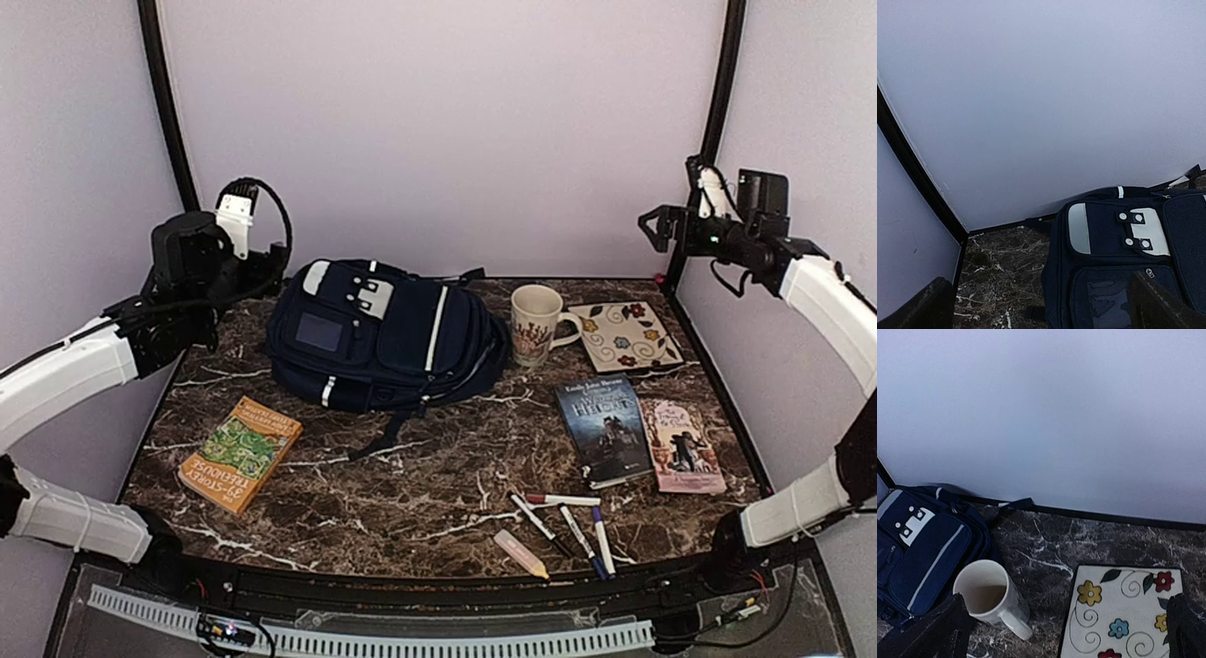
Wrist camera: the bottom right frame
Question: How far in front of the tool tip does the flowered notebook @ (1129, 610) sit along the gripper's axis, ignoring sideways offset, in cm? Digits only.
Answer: 18.5

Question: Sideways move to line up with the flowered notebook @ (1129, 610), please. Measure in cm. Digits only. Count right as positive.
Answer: 10.8

